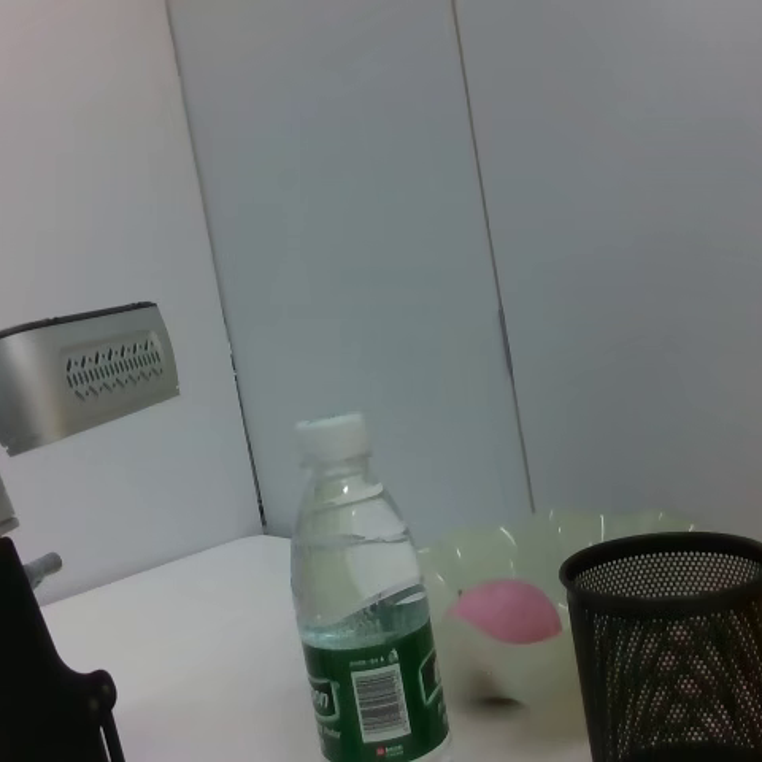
which of the white cap and the fruit plate does the camera see from farther away
Use a full sentence.
Of the white cap and the fruit plate, the more distant from the viewpoint is the fruit plate.
Camera-to-bottle range? Round it. Use a full sentence.
The bottle lies at roughly 16 inches from the camera.
